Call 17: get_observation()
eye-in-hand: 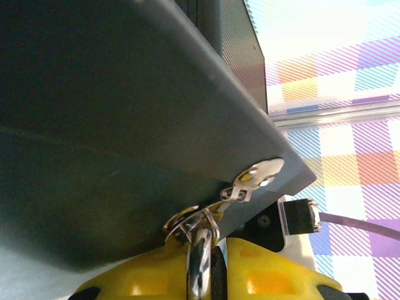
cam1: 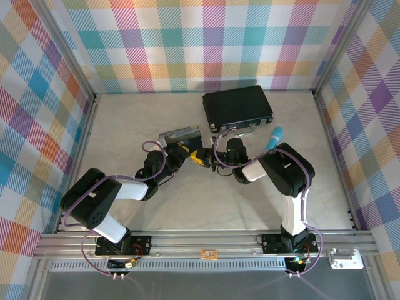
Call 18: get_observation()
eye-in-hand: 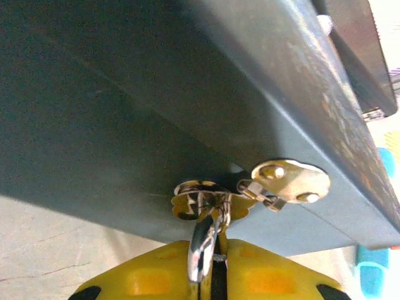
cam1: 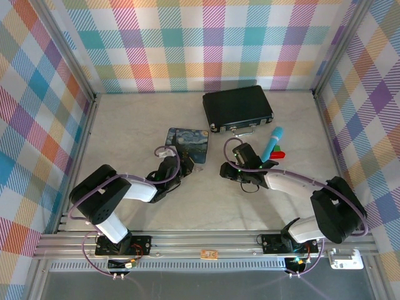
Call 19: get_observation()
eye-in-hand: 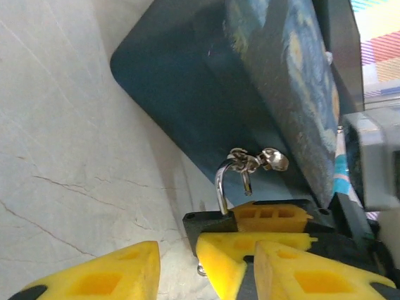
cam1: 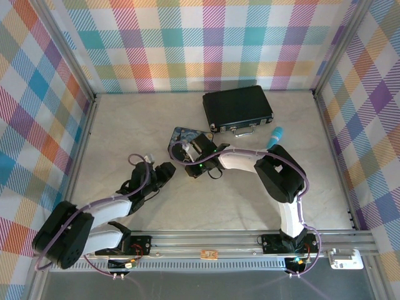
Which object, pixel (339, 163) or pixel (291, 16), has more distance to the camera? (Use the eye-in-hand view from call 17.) pixel (339, 163)
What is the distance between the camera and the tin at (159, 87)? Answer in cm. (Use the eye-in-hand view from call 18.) 4.3 cm
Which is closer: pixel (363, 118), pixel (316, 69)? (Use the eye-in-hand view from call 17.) pixel (316, 69)
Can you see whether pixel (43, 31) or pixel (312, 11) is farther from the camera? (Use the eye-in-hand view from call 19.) pixel (312, 11)
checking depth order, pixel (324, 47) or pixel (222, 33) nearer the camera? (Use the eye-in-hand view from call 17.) pixel (222, 33)
